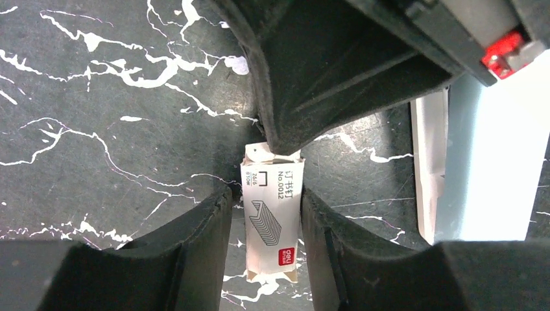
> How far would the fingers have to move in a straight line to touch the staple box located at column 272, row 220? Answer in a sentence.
Measured from the fingertips, the staple box located at column 272, row 220 is 0.021 m away.
